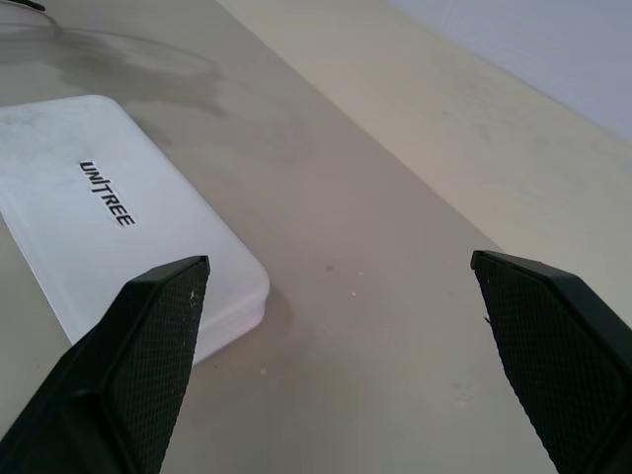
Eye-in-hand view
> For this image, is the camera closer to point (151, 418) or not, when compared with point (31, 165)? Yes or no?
Yes
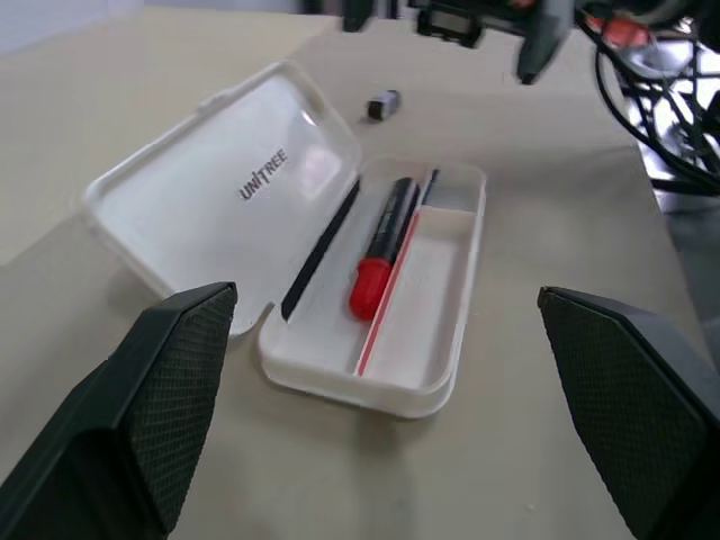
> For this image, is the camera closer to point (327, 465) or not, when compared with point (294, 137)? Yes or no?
Yes
